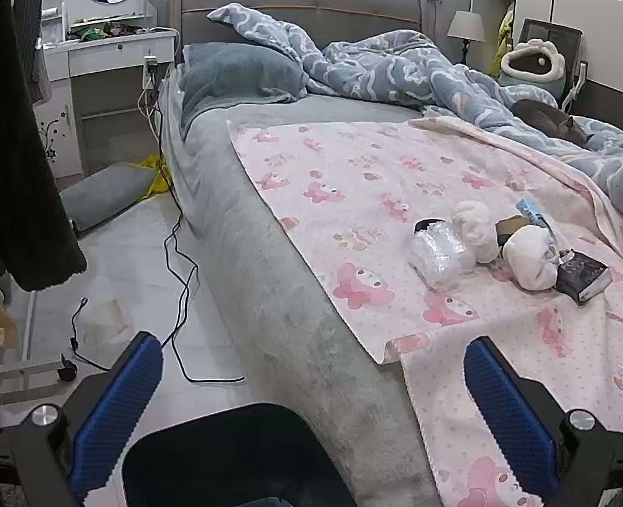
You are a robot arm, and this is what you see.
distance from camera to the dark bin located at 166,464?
15.6 in
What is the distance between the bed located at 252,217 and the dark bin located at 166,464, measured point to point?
14.3 in
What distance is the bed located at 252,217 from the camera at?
21.5 in
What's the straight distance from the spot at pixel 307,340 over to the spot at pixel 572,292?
11.1 in
